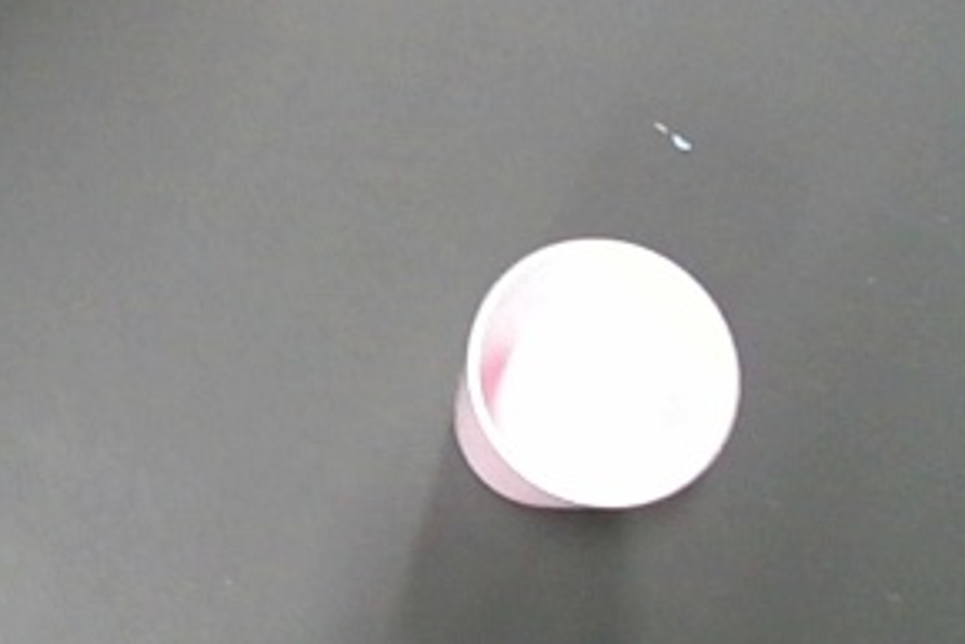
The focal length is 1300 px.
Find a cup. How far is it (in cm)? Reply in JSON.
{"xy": [599, 375], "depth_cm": 39.1}
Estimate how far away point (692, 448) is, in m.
0.36
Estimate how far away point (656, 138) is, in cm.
47.0
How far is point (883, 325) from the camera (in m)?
0.46
